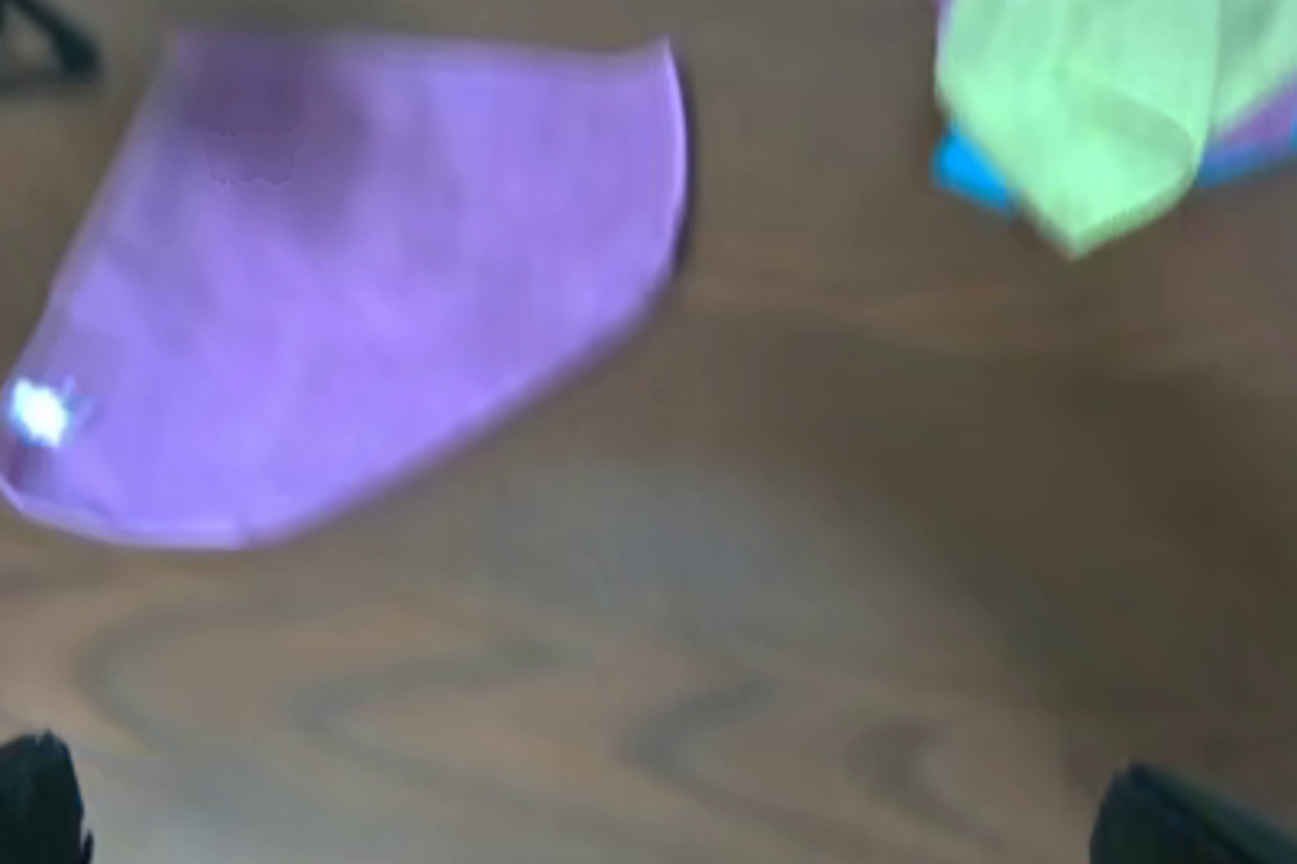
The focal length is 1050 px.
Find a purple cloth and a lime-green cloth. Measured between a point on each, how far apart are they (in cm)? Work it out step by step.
Purple cloth: pixel (380, 237), depth ≈ 53.1 cm
Lime-green cloth: pixel (1133, 21), depth ≈ 49.9 cm
Offset across the image ≈ 38.0 cm
Depth offset = 53.1 − 49.9 = 3.2 cm
Total distance = √(offset across the image² + depth offset²) = √(38.0² + 3.2²) = 38.1 cm
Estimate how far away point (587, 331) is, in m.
0.504
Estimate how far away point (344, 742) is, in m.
0.426
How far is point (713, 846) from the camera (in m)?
0.406
